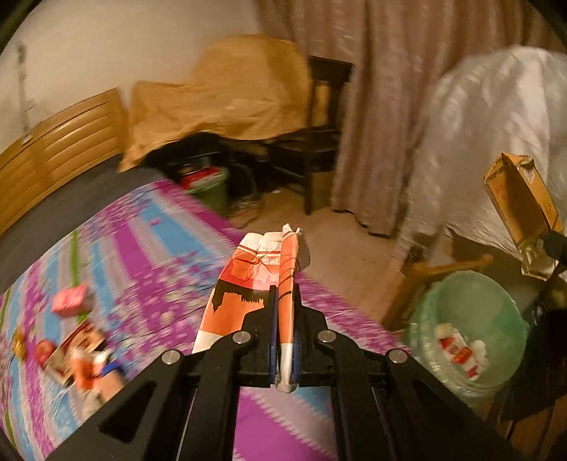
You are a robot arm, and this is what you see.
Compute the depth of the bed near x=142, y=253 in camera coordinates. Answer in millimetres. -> around 475 millimetres
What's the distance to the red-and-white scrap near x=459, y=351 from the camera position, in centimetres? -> around 31.7 centimetres
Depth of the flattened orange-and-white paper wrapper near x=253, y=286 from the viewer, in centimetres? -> around 10.7 centimetres
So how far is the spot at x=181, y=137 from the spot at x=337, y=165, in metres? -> around 0.896 metres
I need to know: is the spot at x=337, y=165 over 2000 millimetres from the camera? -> no
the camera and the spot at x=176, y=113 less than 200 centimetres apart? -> yes
